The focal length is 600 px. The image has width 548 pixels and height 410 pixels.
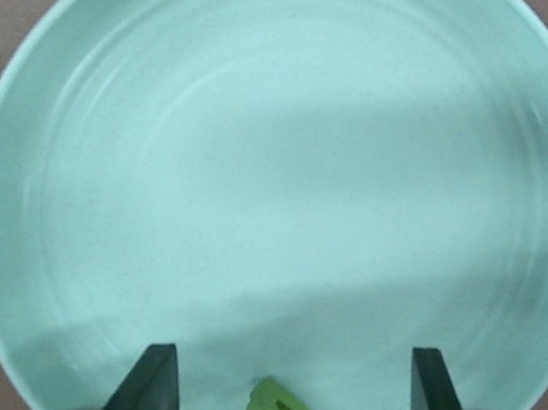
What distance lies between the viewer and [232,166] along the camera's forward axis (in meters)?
0.204

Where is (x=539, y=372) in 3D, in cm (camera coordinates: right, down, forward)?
(9.2, 5.8, 20.3)

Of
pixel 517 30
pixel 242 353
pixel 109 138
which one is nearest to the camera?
pixel 517 30

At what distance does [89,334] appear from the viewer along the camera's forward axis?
0.213 metres

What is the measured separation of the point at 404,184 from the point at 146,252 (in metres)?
0.091

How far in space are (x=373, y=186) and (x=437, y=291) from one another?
0.151ft

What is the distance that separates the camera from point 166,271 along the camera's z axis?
0.212 meters

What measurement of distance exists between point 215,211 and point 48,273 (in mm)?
57

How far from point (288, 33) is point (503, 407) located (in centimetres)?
14.9

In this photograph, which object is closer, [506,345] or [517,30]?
[517,30]

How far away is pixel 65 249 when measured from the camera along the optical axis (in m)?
0.206

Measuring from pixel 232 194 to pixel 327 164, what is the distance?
0.033 metres

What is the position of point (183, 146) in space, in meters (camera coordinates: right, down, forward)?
(-0.030, -0.020, 0.202)

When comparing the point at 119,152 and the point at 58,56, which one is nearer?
the point at 58,56

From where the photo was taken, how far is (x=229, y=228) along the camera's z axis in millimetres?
209

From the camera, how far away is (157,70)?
7.64 inches

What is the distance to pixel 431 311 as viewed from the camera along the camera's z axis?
0.217 m

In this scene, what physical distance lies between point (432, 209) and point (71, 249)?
0.123m

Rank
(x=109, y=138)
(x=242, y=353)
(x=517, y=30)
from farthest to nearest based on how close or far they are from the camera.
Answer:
(x=242, y=353) > (x=109, y=138) > (x=517, y=30)

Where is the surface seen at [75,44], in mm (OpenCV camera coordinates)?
(-58, -48, 180)

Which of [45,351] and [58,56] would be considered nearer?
[58,56]

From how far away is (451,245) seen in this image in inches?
8.27

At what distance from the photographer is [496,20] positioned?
0.578 feet
